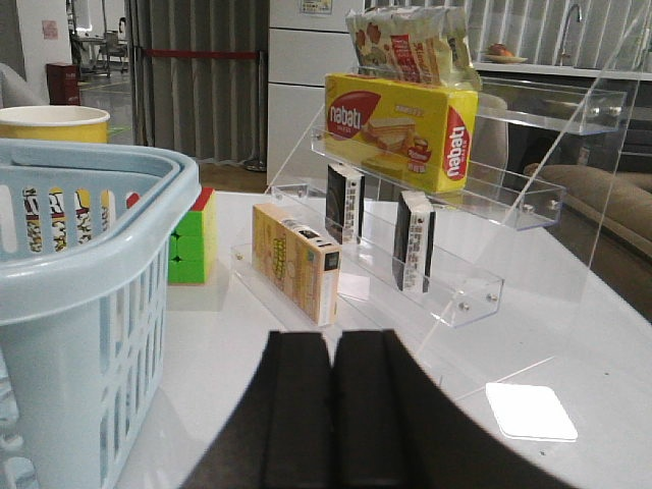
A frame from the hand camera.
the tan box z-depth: 51.6 cm
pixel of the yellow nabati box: (x=402, y=127)
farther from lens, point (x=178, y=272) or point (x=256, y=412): point (x=178, y=272)
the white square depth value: 41.0 cm
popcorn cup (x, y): no popcorn cup visible
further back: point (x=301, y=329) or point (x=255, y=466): point (x=301, y=329)
